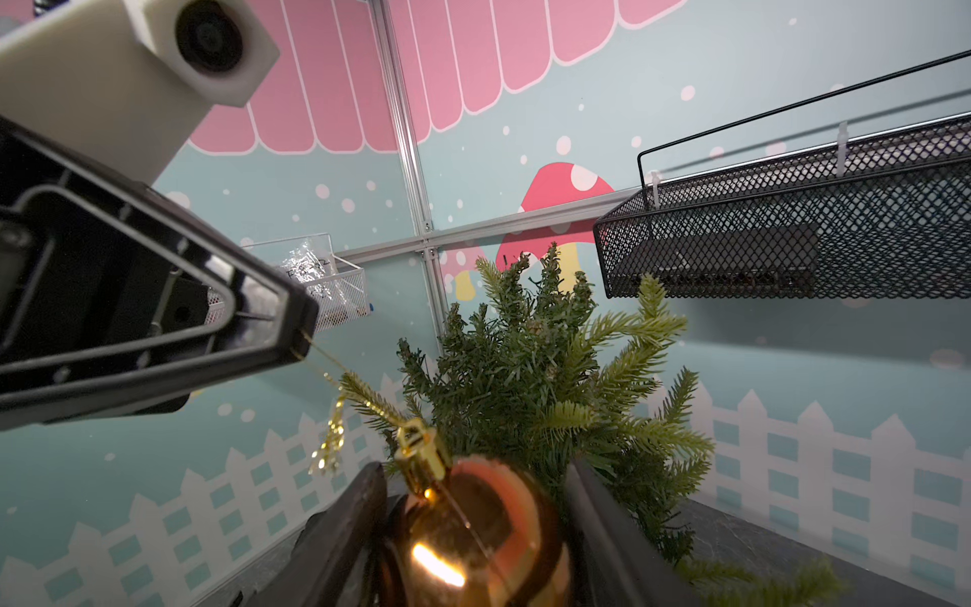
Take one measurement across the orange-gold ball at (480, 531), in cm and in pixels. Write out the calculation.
Physical size ~ 4.2 cm
Edges: (390, 531), (561, 531)
Apparent size = 561 - 390 = 171 px
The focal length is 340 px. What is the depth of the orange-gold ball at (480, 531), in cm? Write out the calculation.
Distance from the camera = focal length * physical size / apparent size = 340 * 4.2 / 171 = 8.4 cm
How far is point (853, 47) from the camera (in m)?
0.330
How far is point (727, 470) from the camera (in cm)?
49.4
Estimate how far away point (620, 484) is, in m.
0.248
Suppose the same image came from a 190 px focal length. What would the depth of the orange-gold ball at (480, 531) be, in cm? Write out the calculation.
Distance from the camera = focal length * physical size / apparent size = 190 * 4.2 / 171 = 4.7 cm
